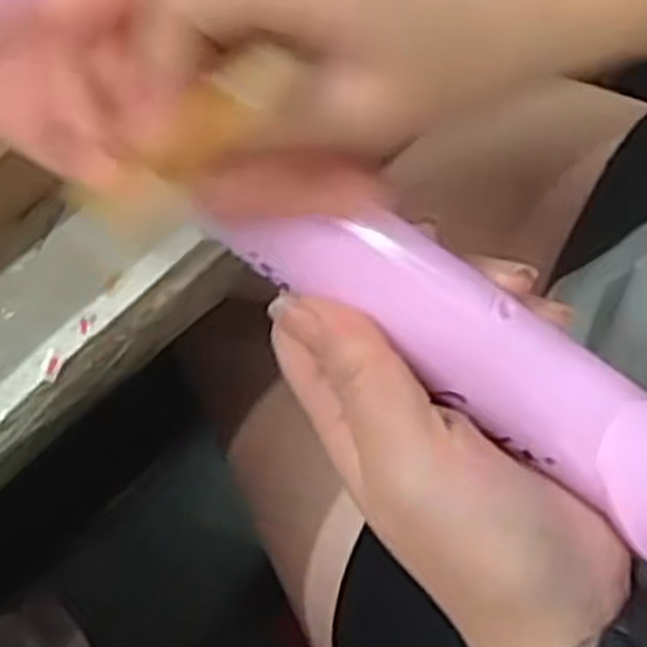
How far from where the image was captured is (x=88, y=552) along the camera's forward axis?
0.906 m

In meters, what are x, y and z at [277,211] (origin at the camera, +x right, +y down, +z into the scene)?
(-0.013, -0.031, 0.271)

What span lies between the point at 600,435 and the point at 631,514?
0.91 inches

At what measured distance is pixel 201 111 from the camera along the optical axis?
0.811 feet

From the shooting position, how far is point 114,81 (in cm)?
24.5

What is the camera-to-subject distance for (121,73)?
245mm

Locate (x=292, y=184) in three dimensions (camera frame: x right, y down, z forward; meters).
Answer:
(-0.008, -0.038, 0.267)

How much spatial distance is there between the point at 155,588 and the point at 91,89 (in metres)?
0.741

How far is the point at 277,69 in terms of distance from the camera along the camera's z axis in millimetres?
242

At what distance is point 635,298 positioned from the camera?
1.318ft

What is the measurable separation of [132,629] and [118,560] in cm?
5.9

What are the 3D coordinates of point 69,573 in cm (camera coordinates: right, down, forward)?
(-22.4, 21.4, 89.9)

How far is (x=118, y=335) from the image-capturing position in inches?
13.73

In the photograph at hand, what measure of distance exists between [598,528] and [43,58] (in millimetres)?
200

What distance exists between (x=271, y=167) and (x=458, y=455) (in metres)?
0.089

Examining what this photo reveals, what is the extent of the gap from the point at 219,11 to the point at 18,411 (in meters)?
0.171

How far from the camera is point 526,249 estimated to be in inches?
18.57

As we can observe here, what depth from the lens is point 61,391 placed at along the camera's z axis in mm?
345
